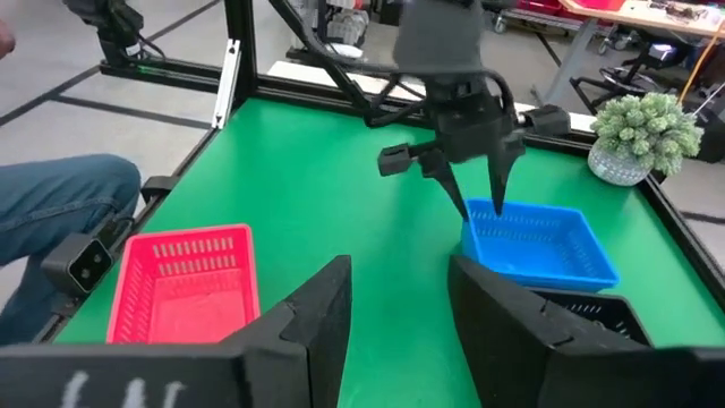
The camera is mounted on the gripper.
A hand reaching in from which edge of the photo is more likely to knock the black basket near (605, 309), right or left? Right
If the black basket near (605, 309) were pushed sideways toward the image's nearest edge, would it go right or left? Right
